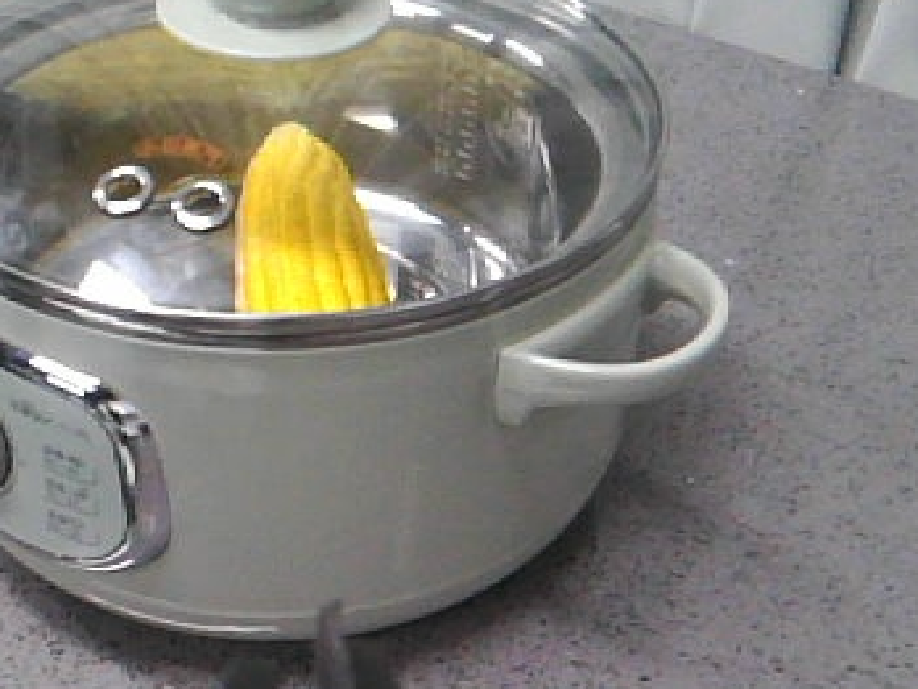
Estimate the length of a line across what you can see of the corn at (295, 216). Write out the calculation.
Actual size ≈ 4.0 cm
Edge pixels: (238, 216), (365, 216)
Apparent size = 365 - 238 = 127 px
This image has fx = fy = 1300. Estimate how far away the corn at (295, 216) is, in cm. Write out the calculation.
Depth = focal length × actual size / apparent size = 1300 × 4.0 / 127 = 40.9 cm
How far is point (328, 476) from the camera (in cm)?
34.4
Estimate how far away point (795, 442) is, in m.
0.489
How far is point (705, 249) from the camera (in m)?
0.585
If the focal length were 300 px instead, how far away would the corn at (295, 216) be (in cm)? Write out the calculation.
Depth = focal length × actual size / apparent size = 300 × 4.0 / 127 = 9.4 cm
